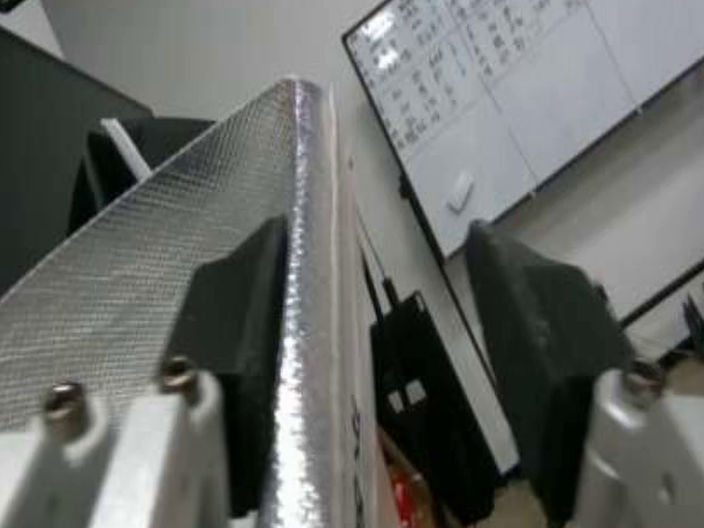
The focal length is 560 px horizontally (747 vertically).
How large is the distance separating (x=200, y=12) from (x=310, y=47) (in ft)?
1.83

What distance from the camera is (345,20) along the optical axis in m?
2.62

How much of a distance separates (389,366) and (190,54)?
1491 mm

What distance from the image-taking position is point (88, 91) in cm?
122.0

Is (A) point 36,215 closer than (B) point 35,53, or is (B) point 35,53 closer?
(A) point 36,215

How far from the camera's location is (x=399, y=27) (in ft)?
7.97

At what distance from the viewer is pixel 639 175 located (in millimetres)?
2742

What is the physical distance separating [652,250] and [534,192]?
29.96 inches

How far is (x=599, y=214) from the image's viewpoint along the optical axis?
9.052ft

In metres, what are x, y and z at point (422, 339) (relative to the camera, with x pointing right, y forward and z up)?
(0.334, 2.688, -0.269)

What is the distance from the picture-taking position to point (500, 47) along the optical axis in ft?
7.87

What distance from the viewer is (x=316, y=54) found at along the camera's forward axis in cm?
263.8

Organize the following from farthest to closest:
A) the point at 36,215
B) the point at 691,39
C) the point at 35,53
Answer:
1. the point at 691,39
2. the point at 35,53
3. the point at 36,215

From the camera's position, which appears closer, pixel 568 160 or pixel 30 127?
pixel 30 127

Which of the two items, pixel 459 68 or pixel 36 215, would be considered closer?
pixel 36 215

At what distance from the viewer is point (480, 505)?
8.980 feet

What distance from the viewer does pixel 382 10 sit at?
2433 millimetres

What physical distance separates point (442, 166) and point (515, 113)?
35.2 centimetres

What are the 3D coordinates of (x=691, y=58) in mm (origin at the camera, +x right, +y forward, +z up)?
(1419, 2359, 647)

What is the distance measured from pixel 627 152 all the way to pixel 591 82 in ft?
1.66

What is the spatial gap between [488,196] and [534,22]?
585 millimetres

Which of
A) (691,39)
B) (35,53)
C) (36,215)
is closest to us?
(36,215)

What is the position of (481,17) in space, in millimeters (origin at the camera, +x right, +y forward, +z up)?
(555, 2399, 793)
